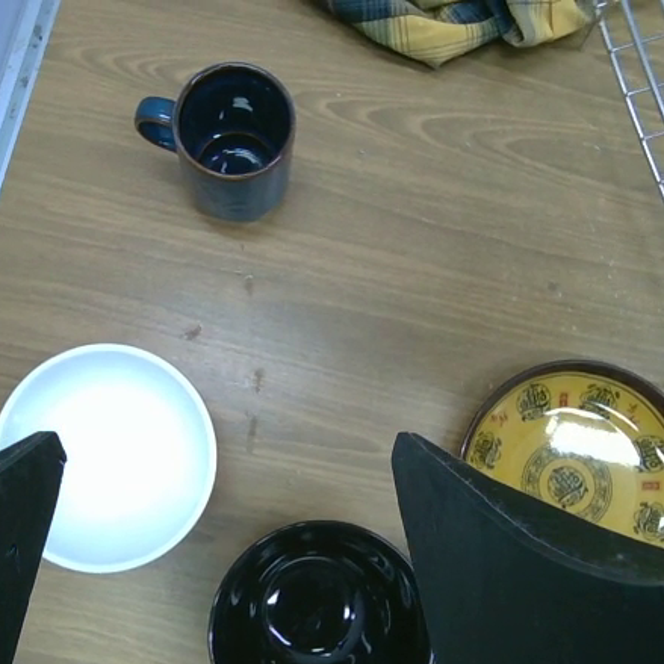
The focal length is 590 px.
Q1. If this picture were projected onto a translucent screen, which side would the blue mug be on for someone watching from behind it: left or right?
A1. Right

Q2. Which half of the frame is the worse place to drop a tool that must not touch the part of the cloth @ column 433, row 31, right or left?
A2. Right

